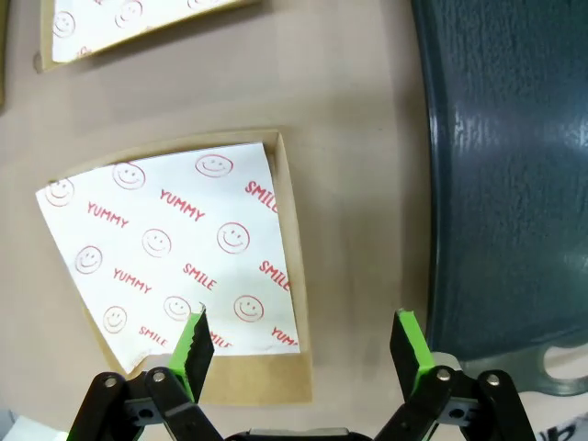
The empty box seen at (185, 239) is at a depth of 18 centimetres.
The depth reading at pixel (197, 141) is 17 centimetres.
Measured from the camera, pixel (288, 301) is 19 centimetres away.
